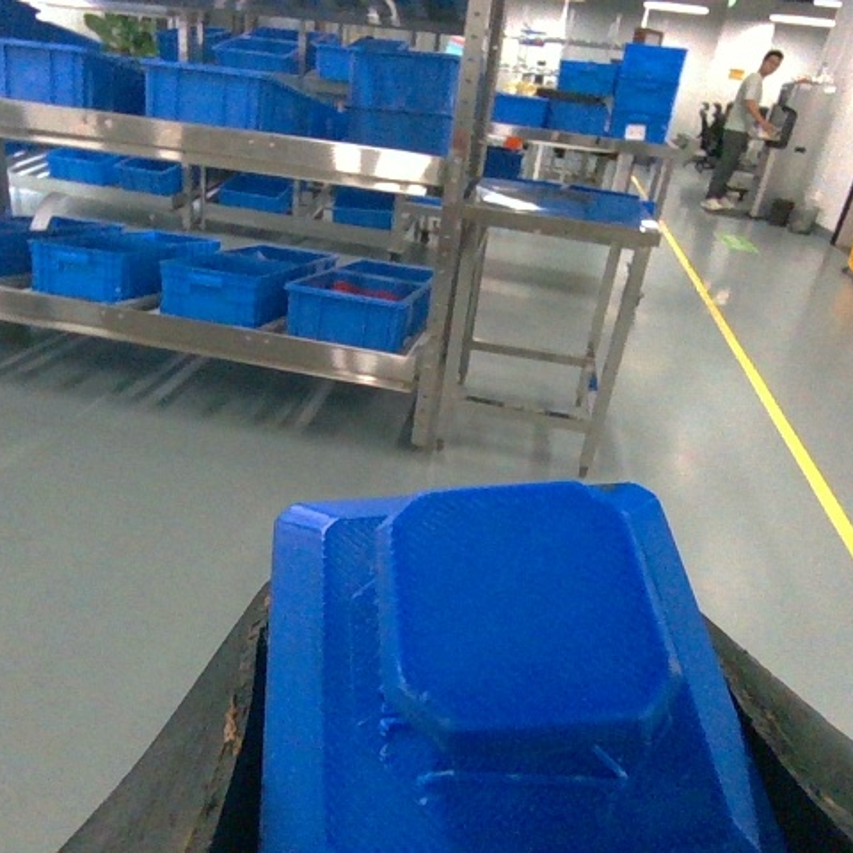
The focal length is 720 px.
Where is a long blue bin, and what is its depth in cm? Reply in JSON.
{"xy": [494, 676], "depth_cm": 6.3}
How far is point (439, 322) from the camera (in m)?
2.124
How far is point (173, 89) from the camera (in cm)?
191.1
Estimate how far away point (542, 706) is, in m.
0.062
